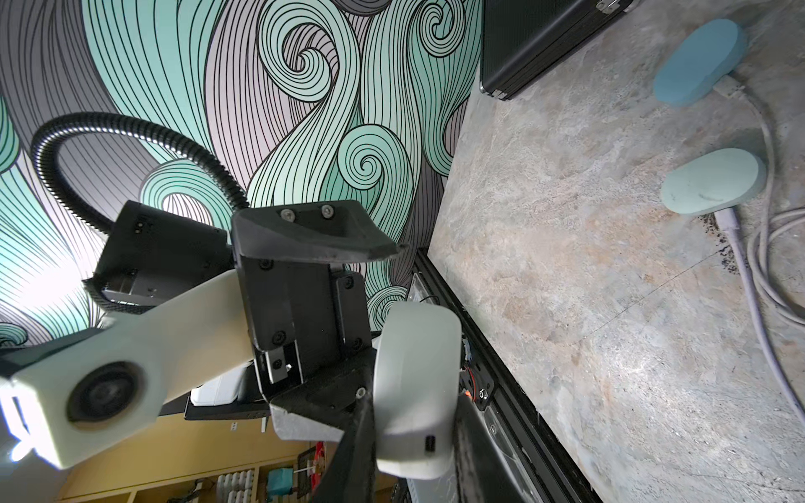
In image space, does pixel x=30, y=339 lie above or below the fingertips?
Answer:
Above
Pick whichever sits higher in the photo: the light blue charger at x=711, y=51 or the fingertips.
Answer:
The light blue charger at x=711, y=51
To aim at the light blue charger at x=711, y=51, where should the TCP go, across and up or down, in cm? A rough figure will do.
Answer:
Right: 25cm / up: 12cm
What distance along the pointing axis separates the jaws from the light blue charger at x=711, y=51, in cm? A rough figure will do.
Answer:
21cm
